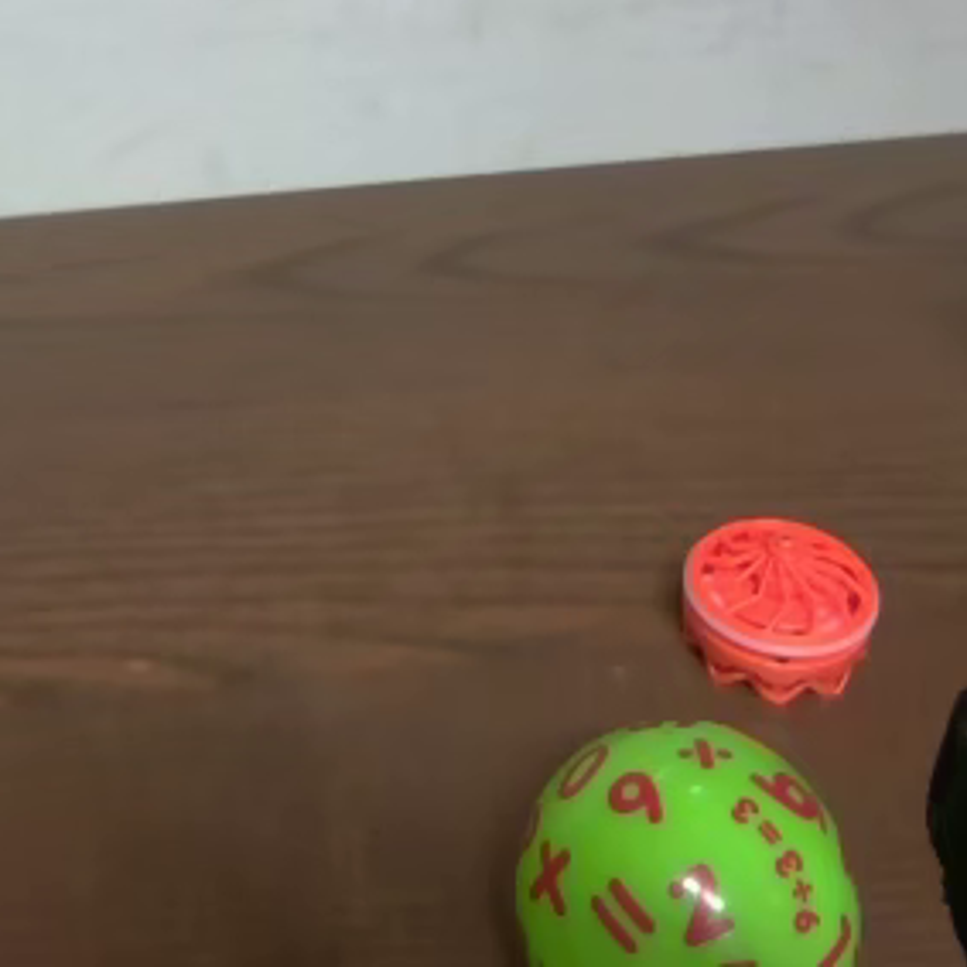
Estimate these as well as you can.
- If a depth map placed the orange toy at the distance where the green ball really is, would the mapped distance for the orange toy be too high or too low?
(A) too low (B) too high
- A
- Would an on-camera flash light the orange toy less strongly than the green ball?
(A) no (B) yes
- B
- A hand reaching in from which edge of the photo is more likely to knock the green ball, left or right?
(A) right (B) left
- A
